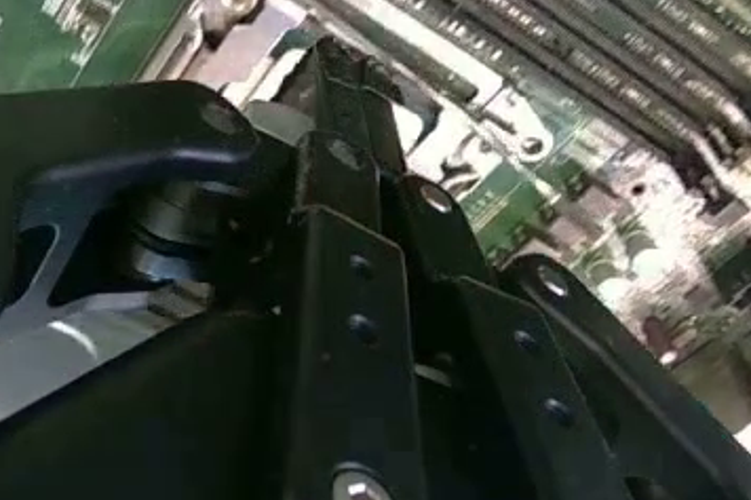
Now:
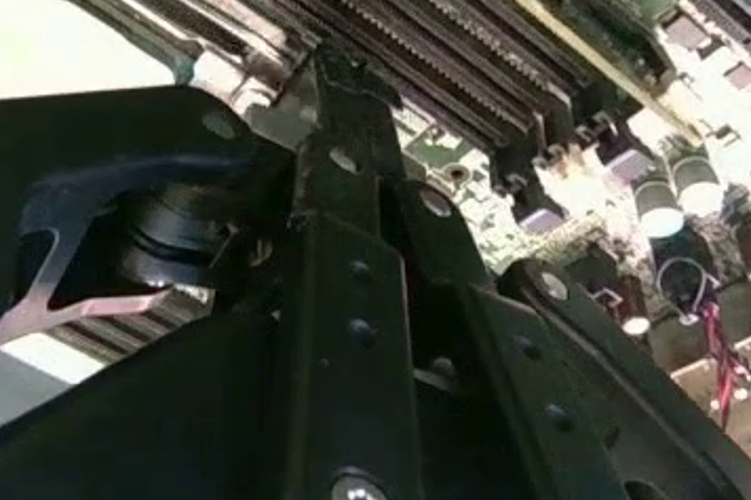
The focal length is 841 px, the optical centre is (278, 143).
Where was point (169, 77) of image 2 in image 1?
[418, 126]
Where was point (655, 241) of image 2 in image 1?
out of view
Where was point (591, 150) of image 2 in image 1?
out of view
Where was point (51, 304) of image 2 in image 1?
on the gripper
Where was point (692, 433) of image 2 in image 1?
on the gripper
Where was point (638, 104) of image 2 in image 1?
out of view
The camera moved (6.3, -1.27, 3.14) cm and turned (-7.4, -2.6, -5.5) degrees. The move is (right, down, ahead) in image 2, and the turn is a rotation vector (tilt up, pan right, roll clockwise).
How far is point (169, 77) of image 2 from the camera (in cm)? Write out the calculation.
In image 1: (418, 126)
Lens distortion: small
With the camera's turn undone = (418, 126) rotated by (7.4, 2.6, 5.5) degrees = (465, 32)
Parallax in x = 465 - 169 = 296 px
Pixels from centre = 465 - 278 = 187 px
Depth = (focal length · move right - pixels from centre · move ahead) / parallax = (841 · 6.3 - 187 · 3.14) / 296 = (5298.3 - 587.18) / 296 = 4711.12 / 296 = 15.9 cm
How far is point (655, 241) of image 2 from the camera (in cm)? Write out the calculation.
In image 1: out of view, so can't triangulate
Depth ≈ 17.7 cm
